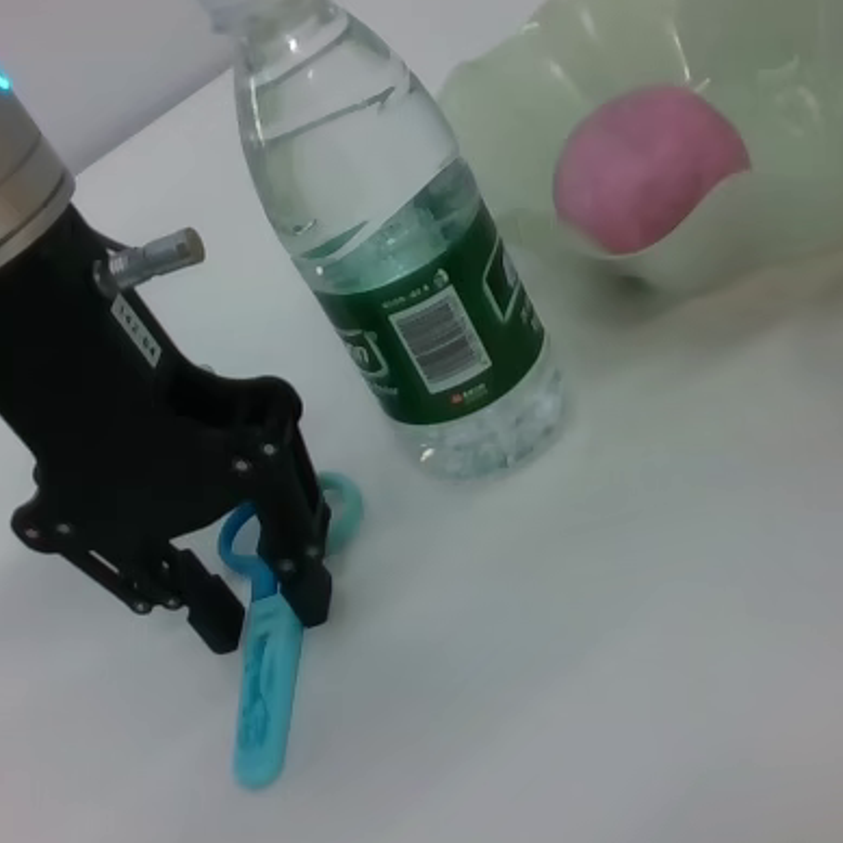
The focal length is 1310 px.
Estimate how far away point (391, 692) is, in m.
0.371
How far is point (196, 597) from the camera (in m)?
0.395
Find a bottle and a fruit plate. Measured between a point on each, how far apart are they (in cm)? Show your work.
Bottle: at (378, 213), depth ≈ 36.4 cm
Fruit plate: at (783, 27), depth ≈ 52.4 cm
Gap in the image plane ≈ 18.4 cm
Depth gap = 52.4 − 36.4 = 16.0 cm
Straight-line distance = √(gap in the image plane² + depth gap²) = √(18.4² + 16.0²) = 24.4 cm
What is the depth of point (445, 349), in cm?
38.9
